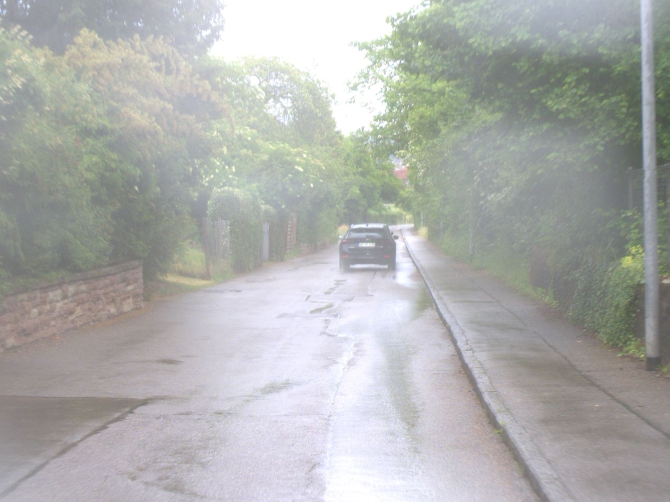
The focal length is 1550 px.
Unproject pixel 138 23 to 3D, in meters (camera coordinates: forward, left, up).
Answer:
(25.28, 3.22, 3.69)

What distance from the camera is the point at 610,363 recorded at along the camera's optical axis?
15.3 meters

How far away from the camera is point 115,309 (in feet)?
74.7

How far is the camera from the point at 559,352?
16968 millimetres

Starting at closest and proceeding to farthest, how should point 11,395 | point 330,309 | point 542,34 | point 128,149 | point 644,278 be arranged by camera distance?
point 11,395, point 644,278, point 542,34, point 128,149, point 330,309

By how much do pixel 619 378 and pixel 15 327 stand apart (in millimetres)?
6833

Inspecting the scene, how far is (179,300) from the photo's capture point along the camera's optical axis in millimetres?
29999

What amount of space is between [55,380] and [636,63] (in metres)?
7.24

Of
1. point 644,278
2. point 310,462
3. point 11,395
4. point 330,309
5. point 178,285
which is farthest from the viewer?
point 178,285

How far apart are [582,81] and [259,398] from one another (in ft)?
19.3

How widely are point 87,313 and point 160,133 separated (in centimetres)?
286

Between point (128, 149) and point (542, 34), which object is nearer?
point (542, 34)

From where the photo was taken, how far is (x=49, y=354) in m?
17.9

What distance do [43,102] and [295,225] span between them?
43783 millimetres

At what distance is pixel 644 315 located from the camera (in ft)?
52.5

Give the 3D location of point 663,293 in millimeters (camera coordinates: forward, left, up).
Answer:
(14018, -2976, -378)

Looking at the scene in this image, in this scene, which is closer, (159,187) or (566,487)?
(566,487)

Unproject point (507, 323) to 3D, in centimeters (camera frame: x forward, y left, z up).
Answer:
(2175, -242, -101)

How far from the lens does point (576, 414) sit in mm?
11656

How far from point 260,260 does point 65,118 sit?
2836cm

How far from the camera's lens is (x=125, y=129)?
21898 millimetres

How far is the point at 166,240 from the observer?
2742cm

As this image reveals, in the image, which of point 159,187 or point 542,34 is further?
point 159,187
